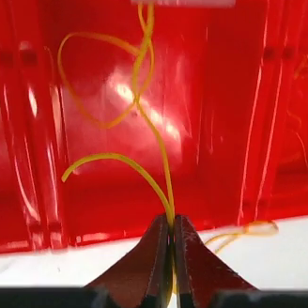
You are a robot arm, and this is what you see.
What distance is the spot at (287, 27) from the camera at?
Around 173 millimetres.
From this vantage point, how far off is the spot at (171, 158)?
Around 276 millimetres.
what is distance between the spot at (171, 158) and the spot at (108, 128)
Around 52 millimetres.
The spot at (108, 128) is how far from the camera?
Around 257 millimetres.
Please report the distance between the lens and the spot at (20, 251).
Around 241 millimetres.
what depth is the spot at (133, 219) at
Around 258 millimetres.
